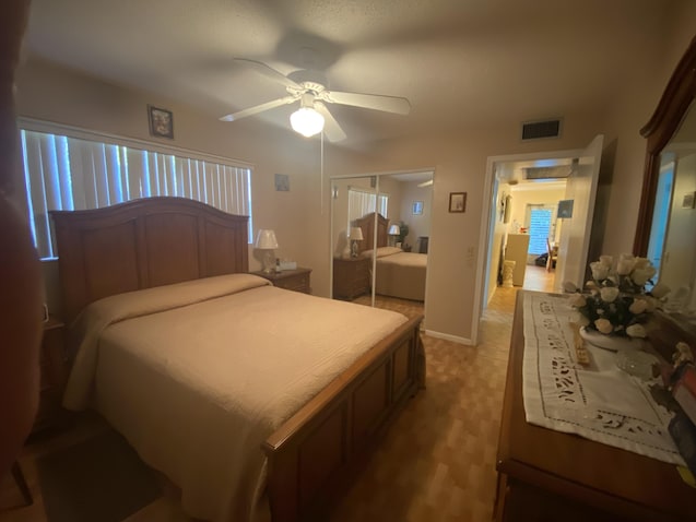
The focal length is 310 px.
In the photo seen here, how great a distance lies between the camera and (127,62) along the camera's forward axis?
76.4 inches

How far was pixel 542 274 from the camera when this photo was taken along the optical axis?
7228 millimetres

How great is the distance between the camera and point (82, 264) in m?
2.10

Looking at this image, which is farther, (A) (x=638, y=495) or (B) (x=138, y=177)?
(B) (x=138, y=177)

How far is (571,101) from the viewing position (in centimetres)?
231

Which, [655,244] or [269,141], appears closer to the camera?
[655,244]

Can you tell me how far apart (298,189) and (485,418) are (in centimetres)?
312

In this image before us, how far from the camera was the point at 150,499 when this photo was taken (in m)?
1.47

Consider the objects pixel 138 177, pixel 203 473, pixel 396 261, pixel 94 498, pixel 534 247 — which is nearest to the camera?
pixel 203 473

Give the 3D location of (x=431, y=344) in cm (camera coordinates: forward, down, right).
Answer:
(322, 88, 87)

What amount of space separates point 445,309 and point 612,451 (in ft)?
8.61

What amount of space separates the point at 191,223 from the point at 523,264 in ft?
18.8

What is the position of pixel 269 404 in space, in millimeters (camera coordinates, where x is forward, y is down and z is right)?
(1148, 540, -296)

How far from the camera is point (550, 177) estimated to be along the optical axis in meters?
3.95

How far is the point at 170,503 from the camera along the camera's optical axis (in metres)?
1.45

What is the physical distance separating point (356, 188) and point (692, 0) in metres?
2.88

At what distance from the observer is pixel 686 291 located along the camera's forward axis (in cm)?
105

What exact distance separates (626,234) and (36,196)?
3656 mm

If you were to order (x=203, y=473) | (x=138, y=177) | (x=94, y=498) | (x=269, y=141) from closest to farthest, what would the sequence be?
(x=203, y=473) → (x=94, y=498) → (x=138, y=177) → (x=269, y=141)

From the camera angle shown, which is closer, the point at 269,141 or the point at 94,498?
the point at 94,498

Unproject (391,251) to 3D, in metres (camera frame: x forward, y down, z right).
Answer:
(4.02, -0.12, 0.58)

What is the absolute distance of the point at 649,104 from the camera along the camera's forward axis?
1.64 meters
